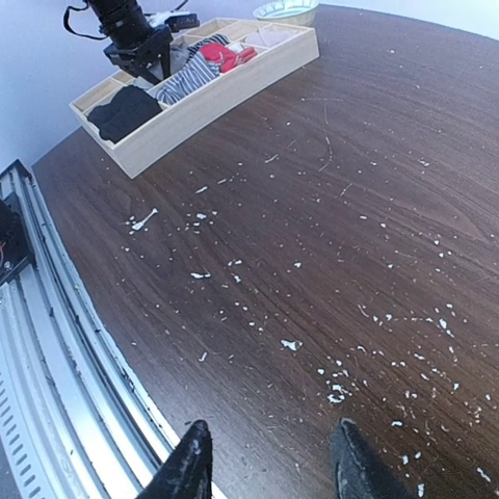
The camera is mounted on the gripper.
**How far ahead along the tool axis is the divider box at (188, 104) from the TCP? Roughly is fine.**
0.38 m

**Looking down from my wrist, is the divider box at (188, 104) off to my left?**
yes

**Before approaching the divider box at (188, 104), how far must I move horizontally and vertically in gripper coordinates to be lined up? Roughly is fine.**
left by 0.10 m, up by 0.09 m

